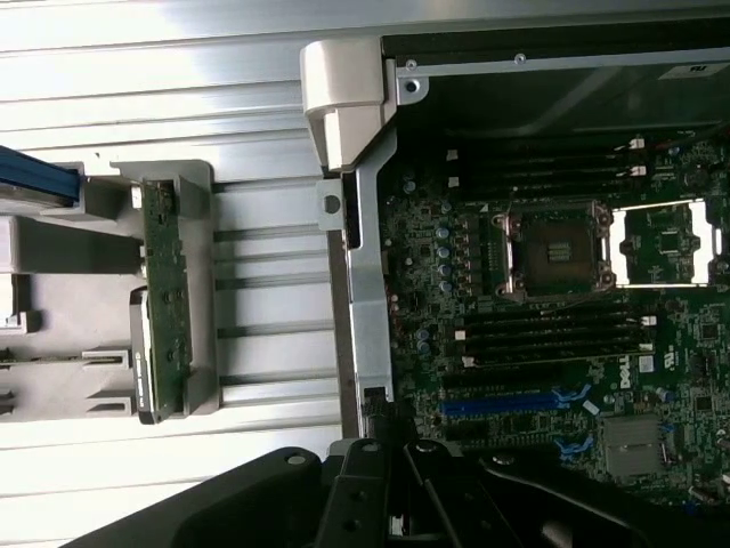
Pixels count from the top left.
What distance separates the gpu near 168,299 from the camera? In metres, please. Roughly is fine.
It's roughly 0.31 metres from the lens.
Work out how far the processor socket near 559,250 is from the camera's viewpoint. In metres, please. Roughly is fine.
Approximately 0.35 metres.
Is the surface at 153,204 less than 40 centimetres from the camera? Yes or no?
Yes.
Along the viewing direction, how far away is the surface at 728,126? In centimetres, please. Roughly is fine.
It's about 34 centimetres away.
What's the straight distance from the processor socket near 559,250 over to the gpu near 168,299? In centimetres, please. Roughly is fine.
Estimated: 29 centimetres.
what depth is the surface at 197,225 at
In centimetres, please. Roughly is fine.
Close to 36 centimetres.
